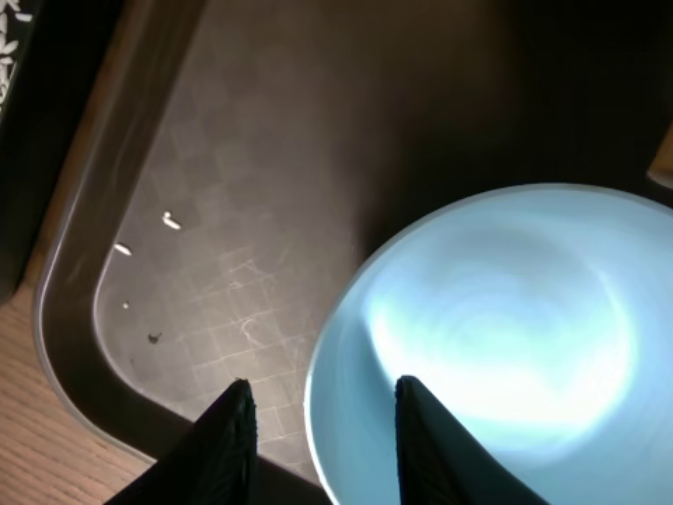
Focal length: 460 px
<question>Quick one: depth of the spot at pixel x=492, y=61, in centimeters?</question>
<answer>14.8 cm.</answer>
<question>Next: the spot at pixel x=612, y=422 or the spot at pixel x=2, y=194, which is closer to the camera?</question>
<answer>The spot at pixel x=2, y=194.</answer>
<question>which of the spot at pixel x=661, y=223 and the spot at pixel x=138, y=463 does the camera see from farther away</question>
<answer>The spot at pixel x=138, y=463.</answer>
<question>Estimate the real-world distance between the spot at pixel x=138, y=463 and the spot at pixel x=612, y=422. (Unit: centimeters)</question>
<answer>18.4 cm.</answer>
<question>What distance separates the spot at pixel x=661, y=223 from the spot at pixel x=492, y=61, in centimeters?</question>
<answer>7.1 cm.</answer>
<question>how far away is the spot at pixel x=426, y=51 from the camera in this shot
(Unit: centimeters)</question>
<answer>14.9 cm.</answer>
